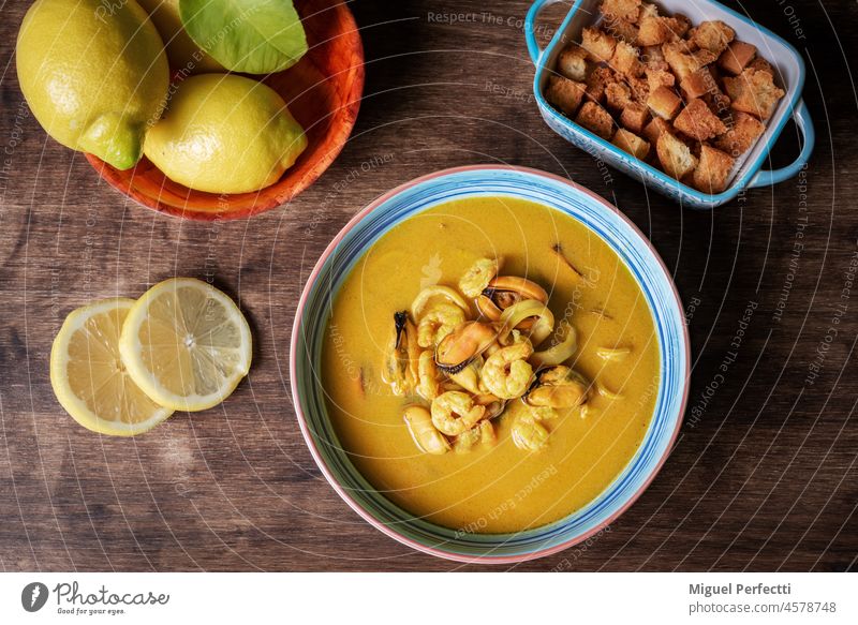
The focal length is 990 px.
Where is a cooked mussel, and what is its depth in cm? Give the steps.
Location: (402, 356)
Endpoints: (401, 395), (404, 311)
Span in the image = √((404 - 401)² + (395 - 311)²) = 84 px
Real span ≈ 3.9 cm
Depth = focal length · real span / span in the image = 990 · 3.9 / 84 = 46.0 cm
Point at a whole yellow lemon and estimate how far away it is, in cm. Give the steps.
Location: (225, 134)
Endpoints: (146, 136), (305, 136)
Span in the image = 305 - 146 = 159 px
Real span ≈ 6.9 cm
Depth = focal length · real span / span in the image = 990 · 6.9 / 159 = 43.0 cm
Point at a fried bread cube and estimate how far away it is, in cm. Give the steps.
Location: (754, 92)
Endpoints: (724, 80), (777, 103)
Span in the image = √((777 - 724)² + (103 - 80)²) = 58 px
Real span ≈ 2.6 cm
Depth = focal length · real span / span in the image = 990 · 2.6 / 58 = 44.4 cm
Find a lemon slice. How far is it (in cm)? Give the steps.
Location: (100, 373)
Endpoints: (77, 309), (122, 435)
Span in the image = √((122 - 77)² + (435 - 309)²) = 134 px
Real span ≈ 6.5 cm
Depth = focal length · real span / span in the image = 990 · 6.5 / 134 = 48.0 cm
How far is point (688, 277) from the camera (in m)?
0.48
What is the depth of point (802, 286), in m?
0.48
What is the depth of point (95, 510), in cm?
49.9
